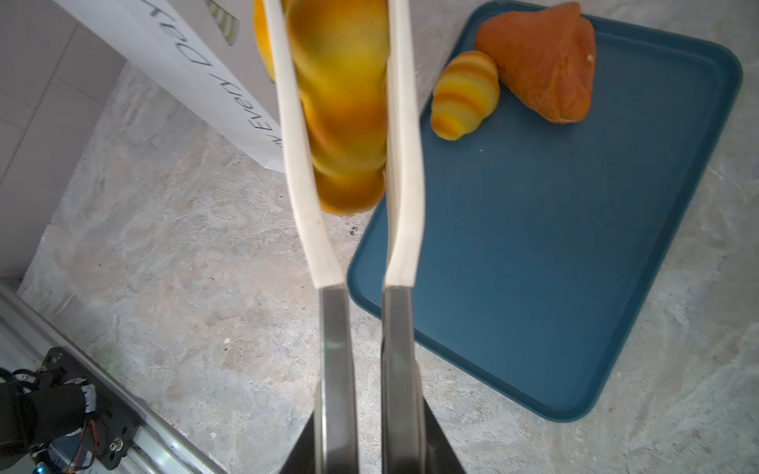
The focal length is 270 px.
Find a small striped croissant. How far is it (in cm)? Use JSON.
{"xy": [465, 97], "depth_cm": 27.8}
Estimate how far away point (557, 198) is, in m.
0.28
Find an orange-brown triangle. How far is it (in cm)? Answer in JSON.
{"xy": [542, 61], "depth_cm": 26.4}
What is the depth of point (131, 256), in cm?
41.2
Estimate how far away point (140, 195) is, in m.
0.42
